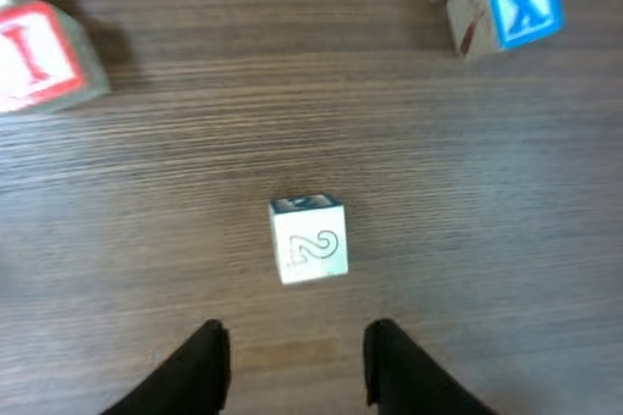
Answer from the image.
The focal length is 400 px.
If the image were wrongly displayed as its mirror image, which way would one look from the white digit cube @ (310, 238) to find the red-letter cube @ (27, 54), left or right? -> Right.
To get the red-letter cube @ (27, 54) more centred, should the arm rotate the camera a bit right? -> No.
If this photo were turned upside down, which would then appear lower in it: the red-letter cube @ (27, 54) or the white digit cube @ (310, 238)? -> The red-letter cube.
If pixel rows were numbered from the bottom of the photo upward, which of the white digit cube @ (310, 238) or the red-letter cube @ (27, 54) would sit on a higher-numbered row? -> The red-letter cube.
